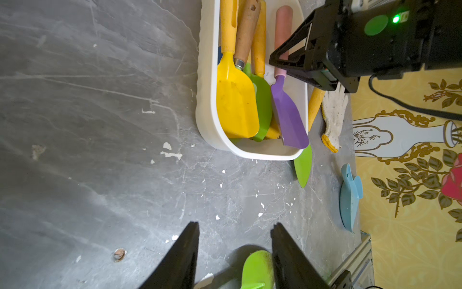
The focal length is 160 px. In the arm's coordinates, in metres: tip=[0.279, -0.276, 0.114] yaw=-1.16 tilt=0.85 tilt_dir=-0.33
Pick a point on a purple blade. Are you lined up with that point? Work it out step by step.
Purple blade: pixel (294, 134)
Where the gripper would land if lowered vertically: (173, 198)
Offset right in the image ~ 0.141 m
Offset up in the image ~ 0.072 m
Image right, in the arm's axes = (cos(yaw), sin(yaw)) = (cos(-1.16), sin(-1.16)) = (0.399, -0.917)
Image up, in the arm's axes = (-sin(yaw), cos(yaw)) = (0.917, 0.399)
Move = offset right * image right + offset up * image up = 0.141 * (0.399, -0.917) + 0.072 * (0.917, 0.399) = (0.122, -0.101) m
New position = tip + move = (0.279, -0.276) + (0.122, -0.101) = (0.401, -0.377) m
Length of the move = sqrt(0.122**2 + (-0.101)**2) = 0.158 m
Lined up (within 0.02 m)? 0.158 >= 0.02, so no
